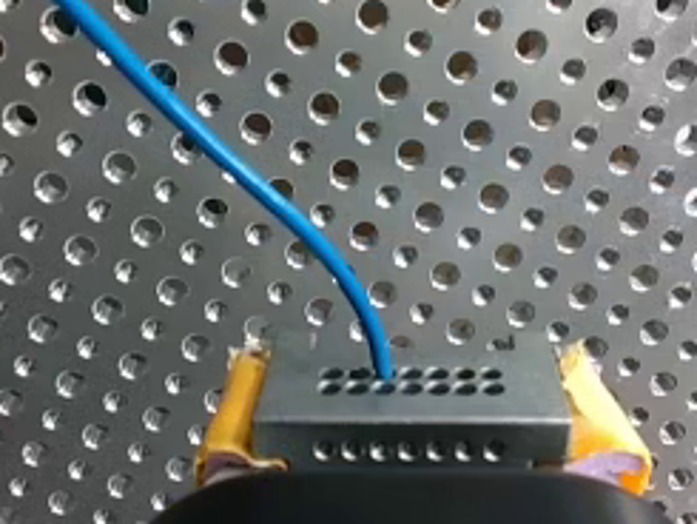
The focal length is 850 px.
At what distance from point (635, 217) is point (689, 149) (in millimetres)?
26

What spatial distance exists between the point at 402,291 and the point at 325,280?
0.024m

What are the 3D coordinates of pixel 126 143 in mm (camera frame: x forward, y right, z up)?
(244, -62, 33)

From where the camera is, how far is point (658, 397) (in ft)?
0.932

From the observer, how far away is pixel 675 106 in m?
0.246

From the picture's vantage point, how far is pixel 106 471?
0.285 metres

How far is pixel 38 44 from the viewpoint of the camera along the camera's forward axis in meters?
0.233

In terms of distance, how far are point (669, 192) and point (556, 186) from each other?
1.37 inches

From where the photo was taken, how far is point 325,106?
0.819 ft

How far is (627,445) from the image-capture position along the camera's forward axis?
11.4 cm

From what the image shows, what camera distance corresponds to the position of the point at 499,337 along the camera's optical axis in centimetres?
26.9

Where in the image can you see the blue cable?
(200, 138)

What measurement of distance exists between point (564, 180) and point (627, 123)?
2.4cm

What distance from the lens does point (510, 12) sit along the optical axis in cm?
23.4

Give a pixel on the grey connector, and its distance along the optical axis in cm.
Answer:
(413, 394), 11.2 cm

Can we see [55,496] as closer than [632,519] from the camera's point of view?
No

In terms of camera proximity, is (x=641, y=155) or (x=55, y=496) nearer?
(x=641, y=155)

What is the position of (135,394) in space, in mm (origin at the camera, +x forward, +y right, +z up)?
(274, -67, -42)

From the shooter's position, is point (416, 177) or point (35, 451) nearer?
point (416, 177)
